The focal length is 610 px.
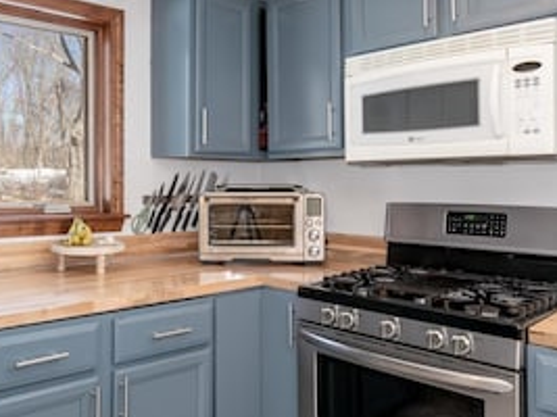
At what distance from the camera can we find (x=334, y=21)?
267cm

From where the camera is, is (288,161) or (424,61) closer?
(424,61)

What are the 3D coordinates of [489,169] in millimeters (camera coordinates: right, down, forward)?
(848, -157, 2566)

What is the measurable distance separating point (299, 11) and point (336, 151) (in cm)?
68

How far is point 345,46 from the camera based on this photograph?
2.63 meters

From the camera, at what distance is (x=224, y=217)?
2.71 m

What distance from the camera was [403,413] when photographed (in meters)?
1.96

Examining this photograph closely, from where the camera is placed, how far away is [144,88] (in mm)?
2944

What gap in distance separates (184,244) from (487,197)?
144cm

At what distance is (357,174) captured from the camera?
303 centimetres

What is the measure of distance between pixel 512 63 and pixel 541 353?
954mm

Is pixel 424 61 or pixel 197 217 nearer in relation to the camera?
pixel 424 61

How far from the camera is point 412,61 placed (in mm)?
2356

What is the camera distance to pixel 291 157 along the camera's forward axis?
291 centimetres

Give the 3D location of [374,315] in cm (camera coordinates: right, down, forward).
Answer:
(30, 34, 199)

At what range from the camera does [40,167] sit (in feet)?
8.75

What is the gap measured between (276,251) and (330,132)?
22.4 inches

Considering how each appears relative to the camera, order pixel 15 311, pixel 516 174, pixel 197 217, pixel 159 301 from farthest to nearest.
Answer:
pixel 197 217 > pixel 516 174 > pixel 159 301 > pixel 15 311

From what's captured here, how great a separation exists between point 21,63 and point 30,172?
1.55 ft

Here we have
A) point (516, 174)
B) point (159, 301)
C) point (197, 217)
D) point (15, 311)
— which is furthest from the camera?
point (197, 217)

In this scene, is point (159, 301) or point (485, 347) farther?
point (159, 301)

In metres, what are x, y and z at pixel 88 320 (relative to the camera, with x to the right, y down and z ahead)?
(-0.60, 0.35, 1.88)

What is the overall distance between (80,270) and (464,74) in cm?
168
